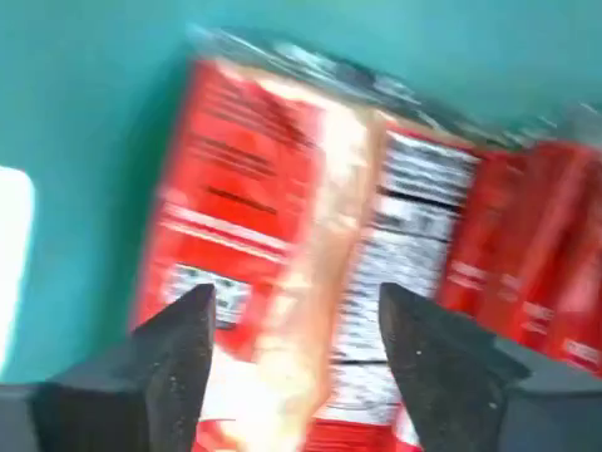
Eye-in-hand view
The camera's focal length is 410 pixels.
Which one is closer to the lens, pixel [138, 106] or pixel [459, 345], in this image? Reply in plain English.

That's pixel [459, 345].

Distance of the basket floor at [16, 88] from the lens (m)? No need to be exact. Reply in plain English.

0.17 meters.

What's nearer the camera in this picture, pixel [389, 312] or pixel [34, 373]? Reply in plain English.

Pixel [389, 312] is closer to the camera.

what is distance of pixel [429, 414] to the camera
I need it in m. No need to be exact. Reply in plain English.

About 0.08 meters from the camera.

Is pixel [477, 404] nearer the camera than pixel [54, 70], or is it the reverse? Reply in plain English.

Pixel [477, 404] is the nearer one.

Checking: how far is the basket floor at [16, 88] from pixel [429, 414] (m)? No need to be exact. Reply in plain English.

The distance is about 0.21 meters.

